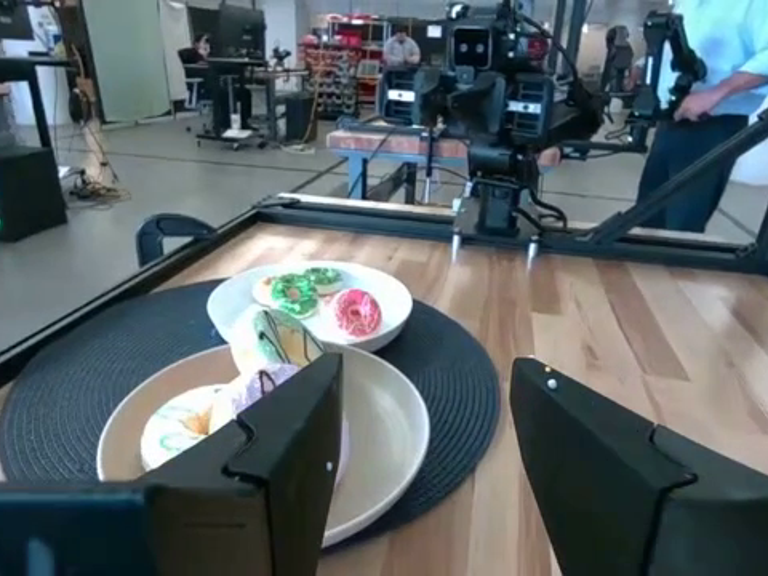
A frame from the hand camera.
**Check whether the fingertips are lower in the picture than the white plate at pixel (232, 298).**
Yes.

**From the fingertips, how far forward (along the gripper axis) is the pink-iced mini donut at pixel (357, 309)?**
34.8 centimetres.

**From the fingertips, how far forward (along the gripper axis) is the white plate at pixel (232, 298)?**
39.4 centimetres.

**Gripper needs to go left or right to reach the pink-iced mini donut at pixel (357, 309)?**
Left.

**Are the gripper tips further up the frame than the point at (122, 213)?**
No.

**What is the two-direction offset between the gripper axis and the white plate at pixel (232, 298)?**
17.2 centimetres to the left, then 12.9 centimetres down.

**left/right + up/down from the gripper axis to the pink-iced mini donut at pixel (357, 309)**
4.2 centimetres to the left, then 12.2 centimetres down.

